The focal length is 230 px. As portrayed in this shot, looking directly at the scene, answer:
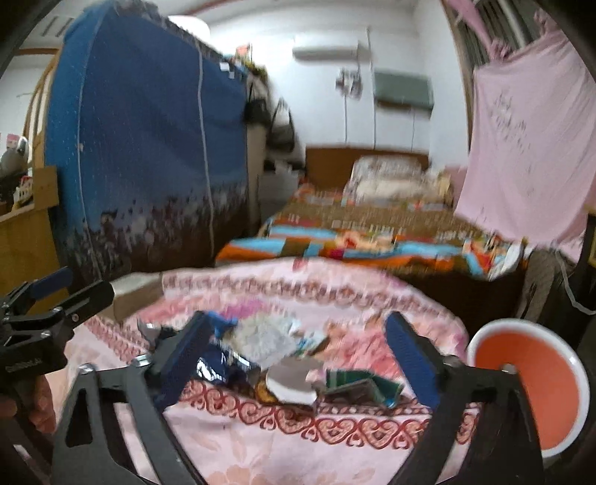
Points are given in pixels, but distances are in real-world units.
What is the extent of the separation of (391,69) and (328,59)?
76.7cm

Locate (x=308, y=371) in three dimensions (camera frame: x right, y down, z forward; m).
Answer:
(0.012, 0.108, 0.182)

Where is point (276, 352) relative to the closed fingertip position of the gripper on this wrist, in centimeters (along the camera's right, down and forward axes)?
(-1.8, 6.0, 6.9)

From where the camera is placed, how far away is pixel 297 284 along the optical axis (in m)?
0.318

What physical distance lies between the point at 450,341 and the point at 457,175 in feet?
6.834

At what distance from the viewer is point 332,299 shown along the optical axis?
0.942ft

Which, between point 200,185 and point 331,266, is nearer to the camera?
point 331,266

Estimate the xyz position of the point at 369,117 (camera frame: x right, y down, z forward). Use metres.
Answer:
(0.848, -1.493, 2.211)

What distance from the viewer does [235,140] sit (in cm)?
155.7

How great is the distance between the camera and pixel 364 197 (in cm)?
188.1

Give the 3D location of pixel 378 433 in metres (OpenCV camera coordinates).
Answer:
(0.058, 0.130, 0.114)

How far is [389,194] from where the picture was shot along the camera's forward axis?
6.034ft

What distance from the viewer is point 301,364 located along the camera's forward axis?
17.8 centimetres

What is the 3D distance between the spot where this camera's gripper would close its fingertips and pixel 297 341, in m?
0.104

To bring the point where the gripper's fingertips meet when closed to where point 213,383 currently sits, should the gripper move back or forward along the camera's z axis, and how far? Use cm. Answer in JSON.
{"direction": "forward", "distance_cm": 4.0}

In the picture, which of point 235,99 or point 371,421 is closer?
point 371,421

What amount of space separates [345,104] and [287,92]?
705 millimetres

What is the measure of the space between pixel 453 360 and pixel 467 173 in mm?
1934

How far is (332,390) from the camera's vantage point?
0.509 ft

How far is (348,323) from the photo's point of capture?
9.93 inches

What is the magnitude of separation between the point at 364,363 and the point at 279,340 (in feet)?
0.285

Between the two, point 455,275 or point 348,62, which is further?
point 348,62

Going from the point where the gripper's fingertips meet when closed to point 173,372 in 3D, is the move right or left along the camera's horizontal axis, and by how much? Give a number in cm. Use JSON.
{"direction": "left", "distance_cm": 4.5}

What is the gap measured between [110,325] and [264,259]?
1.550 ft

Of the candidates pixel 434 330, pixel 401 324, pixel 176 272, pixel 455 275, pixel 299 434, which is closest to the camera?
pixel 401 324

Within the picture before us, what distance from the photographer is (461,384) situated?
0.049 meters

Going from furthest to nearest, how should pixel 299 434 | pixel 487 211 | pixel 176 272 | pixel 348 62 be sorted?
pixel 348 62
pixel 487 211
pixel 176 272
pixel 299 434
